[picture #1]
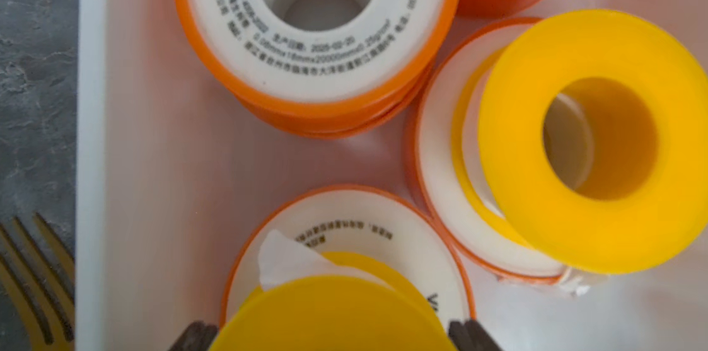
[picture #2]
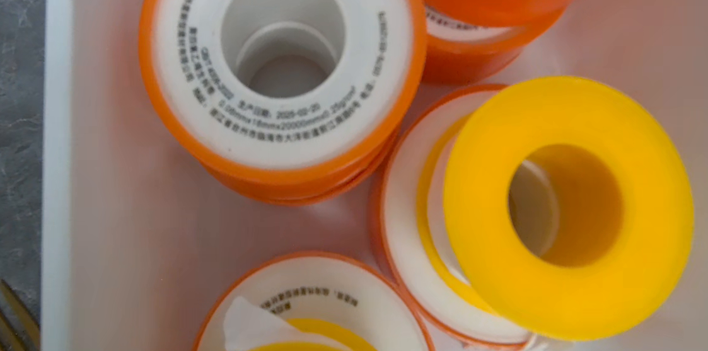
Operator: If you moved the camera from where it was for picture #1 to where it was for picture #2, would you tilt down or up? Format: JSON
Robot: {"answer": "up"}
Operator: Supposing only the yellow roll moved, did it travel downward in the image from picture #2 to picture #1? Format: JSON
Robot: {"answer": "no"}
